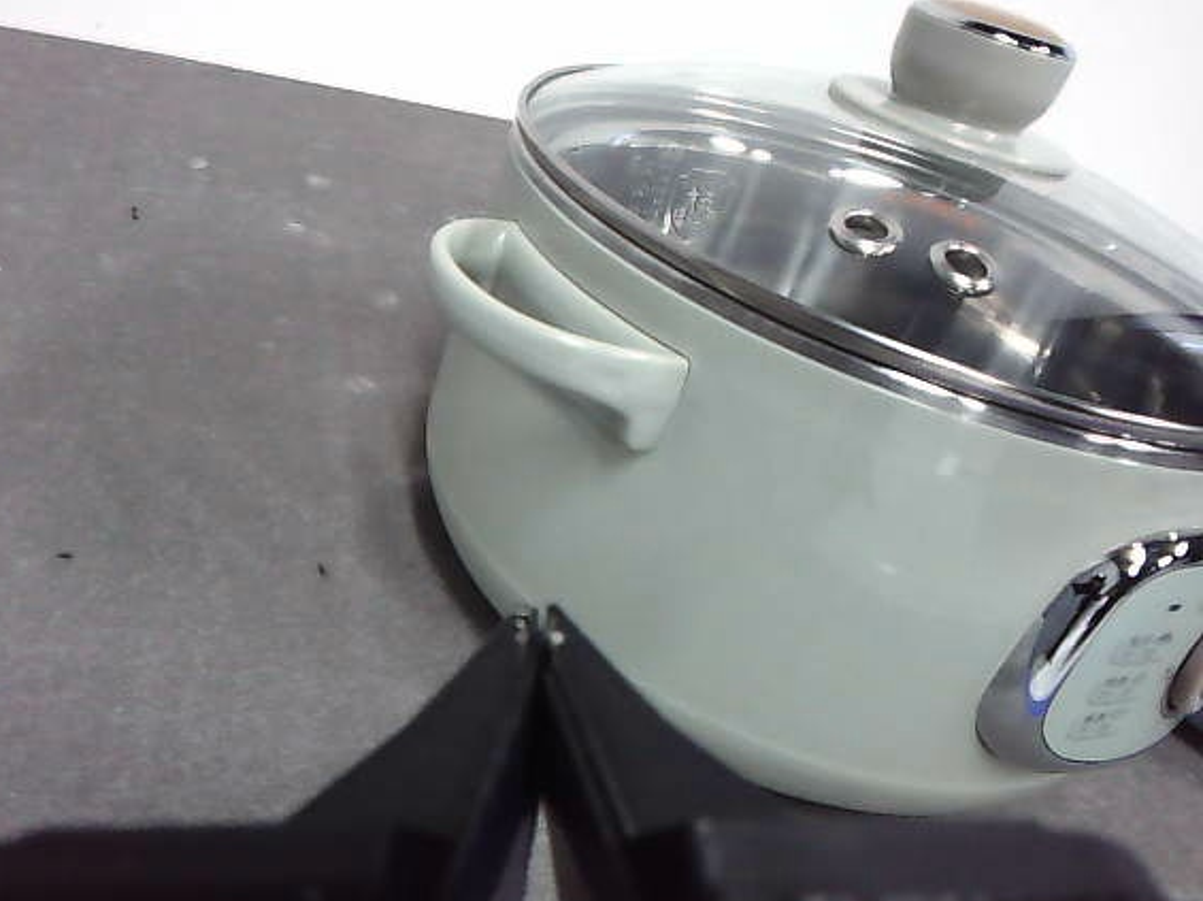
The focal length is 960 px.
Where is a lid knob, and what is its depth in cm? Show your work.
Location: (974, 62)
Edge pixels: (896, 38), (1057, 92)
Apparent size = √((1057 - 896)² + (92 - 38)²) = 170 px
Actual size ≈ 4.4 cm
Distance from the camera = focal length · actual size / apparent size = 960 · 4.4 / 170 = 24.8 cm
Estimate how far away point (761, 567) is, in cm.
22.9
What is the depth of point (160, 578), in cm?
28.9
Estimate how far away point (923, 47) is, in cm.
25.7
